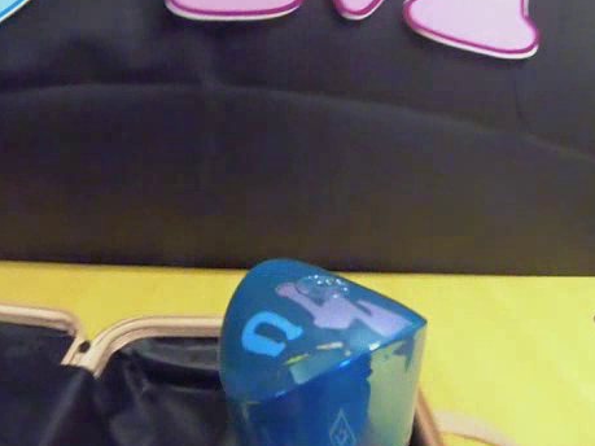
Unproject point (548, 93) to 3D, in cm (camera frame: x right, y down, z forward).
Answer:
(27.2, -17.4, 38.1)

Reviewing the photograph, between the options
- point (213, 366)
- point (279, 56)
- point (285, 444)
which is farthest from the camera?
point (279, 56)

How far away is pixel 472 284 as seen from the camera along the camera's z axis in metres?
0.506

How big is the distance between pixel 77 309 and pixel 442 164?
42.6cm

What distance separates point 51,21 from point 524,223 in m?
0.584

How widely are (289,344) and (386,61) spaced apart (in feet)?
1.179

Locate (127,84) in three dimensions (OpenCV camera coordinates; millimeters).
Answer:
(-157, -149, 345)

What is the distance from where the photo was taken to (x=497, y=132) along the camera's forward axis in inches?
15.81

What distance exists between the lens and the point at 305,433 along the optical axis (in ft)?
0.211

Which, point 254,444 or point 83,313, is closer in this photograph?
point 254,444

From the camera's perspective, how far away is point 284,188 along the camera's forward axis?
42.1cm

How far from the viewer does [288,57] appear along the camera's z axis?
0.349m

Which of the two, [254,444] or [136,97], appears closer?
[254,444]

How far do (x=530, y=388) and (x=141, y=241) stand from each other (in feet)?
1.485

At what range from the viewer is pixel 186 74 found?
34.7 cm

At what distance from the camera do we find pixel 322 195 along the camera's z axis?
0.427m

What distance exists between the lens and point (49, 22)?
295mm
